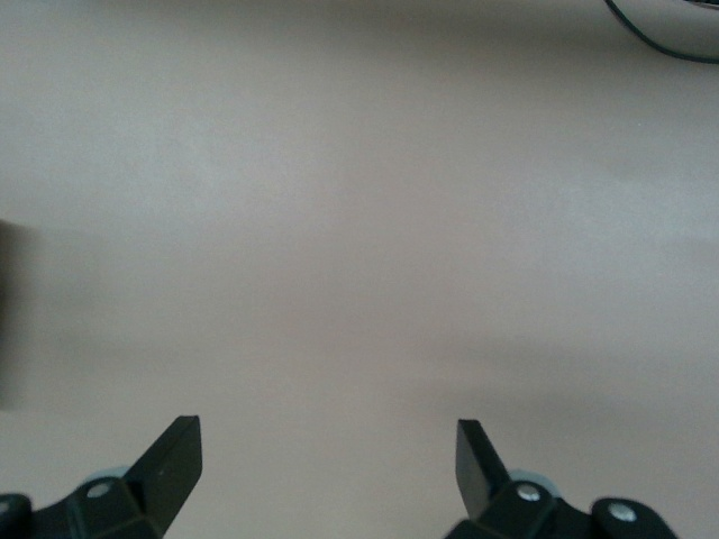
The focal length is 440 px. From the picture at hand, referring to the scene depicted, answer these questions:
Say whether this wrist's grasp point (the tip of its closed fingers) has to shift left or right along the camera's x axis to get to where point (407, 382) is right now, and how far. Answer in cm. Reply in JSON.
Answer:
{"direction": "right", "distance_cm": 6.9}

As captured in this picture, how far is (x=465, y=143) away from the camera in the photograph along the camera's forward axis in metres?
0.542

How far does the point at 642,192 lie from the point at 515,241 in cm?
17.1

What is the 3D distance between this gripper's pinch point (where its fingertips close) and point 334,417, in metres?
0.424

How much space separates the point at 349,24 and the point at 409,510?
629mm

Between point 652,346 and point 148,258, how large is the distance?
2.161 feet

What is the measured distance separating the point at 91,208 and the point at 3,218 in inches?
4.57

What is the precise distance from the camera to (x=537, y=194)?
1.788 ft

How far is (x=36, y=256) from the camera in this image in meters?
0.560

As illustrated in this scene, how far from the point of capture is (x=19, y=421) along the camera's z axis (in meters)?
0.574

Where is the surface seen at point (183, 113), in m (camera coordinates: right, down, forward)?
(-0.225, -0.198, 0.544)

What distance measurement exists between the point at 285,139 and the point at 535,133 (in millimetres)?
312

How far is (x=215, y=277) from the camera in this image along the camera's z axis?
558mm

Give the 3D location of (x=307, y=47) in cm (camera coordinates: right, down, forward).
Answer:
(-6.8, -27.8, 53.6)

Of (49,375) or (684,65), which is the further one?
(49,375)

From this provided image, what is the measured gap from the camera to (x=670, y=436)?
56.2 cm

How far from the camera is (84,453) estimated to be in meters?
0.575

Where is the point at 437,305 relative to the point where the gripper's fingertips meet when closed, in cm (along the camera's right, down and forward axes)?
(10.7, -1.5, 39.2)

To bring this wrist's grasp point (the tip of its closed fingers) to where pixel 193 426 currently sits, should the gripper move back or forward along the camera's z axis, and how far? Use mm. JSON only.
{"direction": "back", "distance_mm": 19}

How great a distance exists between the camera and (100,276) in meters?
0.560

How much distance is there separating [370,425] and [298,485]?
4.98 inches

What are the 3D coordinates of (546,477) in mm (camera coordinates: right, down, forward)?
(242, 272, 567)

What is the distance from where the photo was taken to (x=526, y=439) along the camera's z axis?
0.565m
